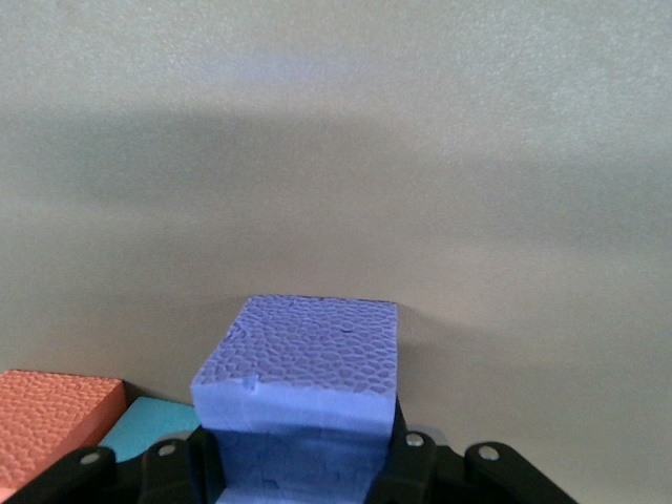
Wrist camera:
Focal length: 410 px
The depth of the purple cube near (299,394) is 105 millimeters.
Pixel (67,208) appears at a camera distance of 164 millimeters.
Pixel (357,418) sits 106 millimeters from the camera.
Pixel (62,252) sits 172 millimeters from the camera.
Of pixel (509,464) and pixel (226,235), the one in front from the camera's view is pixel (509,464).
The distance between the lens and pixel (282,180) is 150 millimeters.
